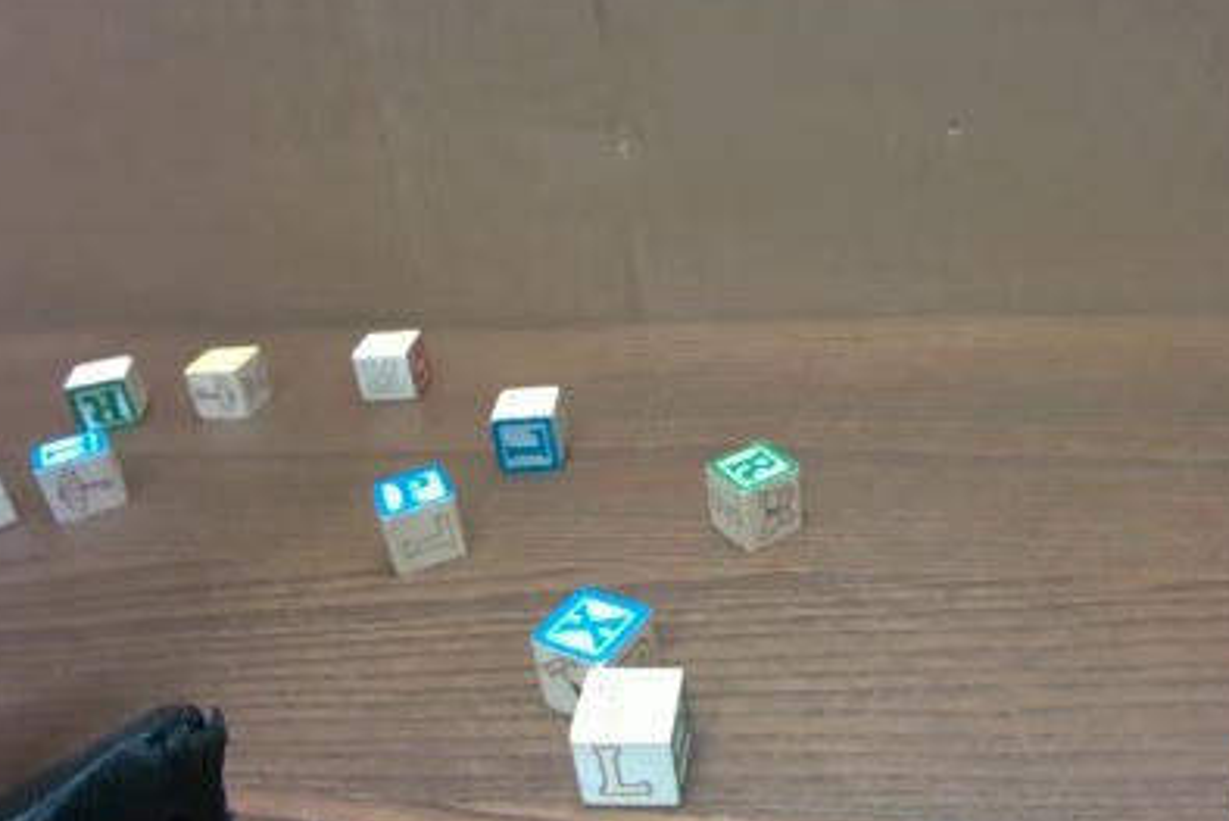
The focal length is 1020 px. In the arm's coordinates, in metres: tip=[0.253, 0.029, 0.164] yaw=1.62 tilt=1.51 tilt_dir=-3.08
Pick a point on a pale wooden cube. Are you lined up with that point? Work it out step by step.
Pale wooden cube: at (631, 722)
Spot straight below the gripper: below the picture
Offset right in the picture: about -0.051 m
Offset up in the picture: about 0.150 m
Picture right, in the arm's axes = (cos(yaw), sin(yaw)) = (cos(1.62), sin(1.62)) = (-0.049, 0.999)
Picture up, in the arm's axes = (-sin(yaw), cos(yaw)) = (-0.999, -0.049)
Move = offset right * picture right + offset up * picture up = -0.051 * (-0.049, 0.999) + 0.150 * (-0.999, -0.049) = (-0.147, -0.058) m
New position = tip + move = (0.253, 0.029) + (-0.147, -0.058) = (0.106, -0.029) m
Distance to move = sqrt((-0.147)^2 + (-0.058)^2) = 0.158 m
Lined up (within 0.02 m)? 0.158 >= 0.02, so no
